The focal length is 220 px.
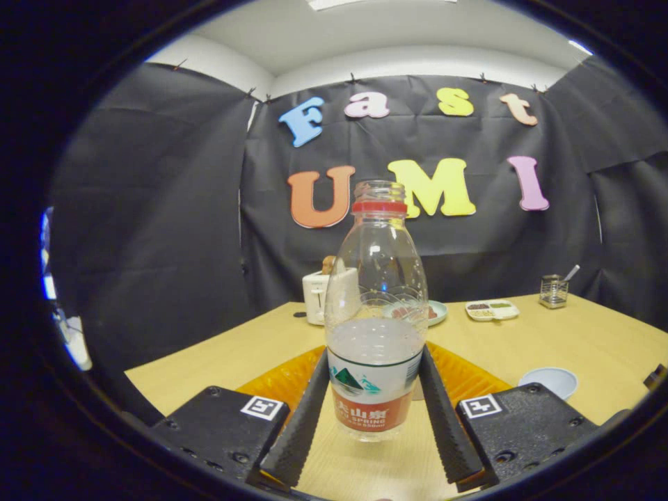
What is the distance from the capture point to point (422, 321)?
9.9cm

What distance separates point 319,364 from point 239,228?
1.023m

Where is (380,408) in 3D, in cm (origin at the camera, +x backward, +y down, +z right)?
(-9.0, 9.9, 2.0)

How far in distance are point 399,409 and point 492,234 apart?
34.94 inches

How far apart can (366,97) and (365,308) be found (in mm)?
1313

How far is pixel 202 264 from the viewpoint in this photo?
828 mm

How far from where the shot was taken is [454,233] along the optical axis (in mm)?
789

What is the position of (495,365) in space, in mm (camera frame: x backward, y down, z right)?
(-266, 239, 272)

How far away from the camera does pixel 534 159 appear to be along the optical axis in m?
0.626

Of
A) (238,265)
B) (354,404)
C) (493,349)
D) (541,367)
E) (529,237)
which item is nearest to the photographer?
(354,404)

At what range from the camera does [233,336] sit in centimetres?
54.5

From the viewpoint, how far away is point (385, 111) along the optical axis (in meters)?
0.903

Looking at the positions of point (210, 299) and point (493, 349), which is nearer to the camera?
point (493, 349)

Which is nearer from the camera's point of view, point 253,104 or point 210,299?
point 210,299

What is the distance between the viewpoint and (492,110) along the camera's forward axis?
0.703m

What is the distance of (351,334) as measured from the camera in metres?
0.096

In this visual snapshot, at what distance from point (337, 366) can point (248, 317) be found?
985mm
